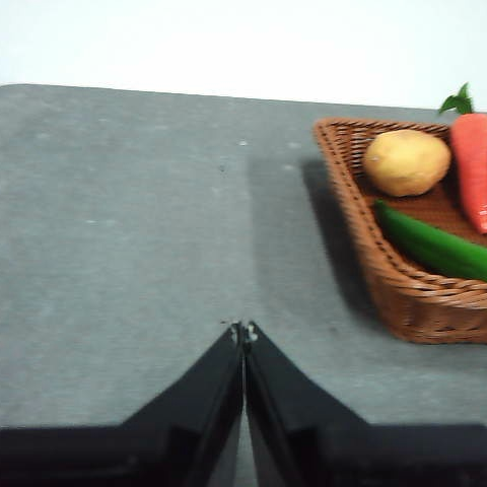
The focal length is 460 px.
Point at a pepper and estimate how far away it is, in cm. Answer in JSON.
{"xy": [455, 251], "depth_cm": 32.5}
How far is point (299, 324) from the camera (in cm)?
30.5
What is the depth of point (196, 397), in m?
0.088
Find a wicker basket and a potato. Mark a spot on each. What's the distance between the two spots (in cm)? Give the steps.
Wicker basket: pixel (439, 305), depth ≈ 24.7 cm
Potato: pixel (408, 161), depth ≈ 41.0 cm
Gap across the image ≈ 11.4 cm
Depth gap = 41.0 − 24.7 = 16.3 cm
Straight-line distance = √(gap across the image² + depth gap²) = √(11.4² + 16.3²) = 19.9 cm
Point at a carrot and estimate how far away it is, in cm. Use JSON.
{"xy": [475, 167], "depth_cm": 42.8}
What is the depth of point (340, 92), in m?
0.734
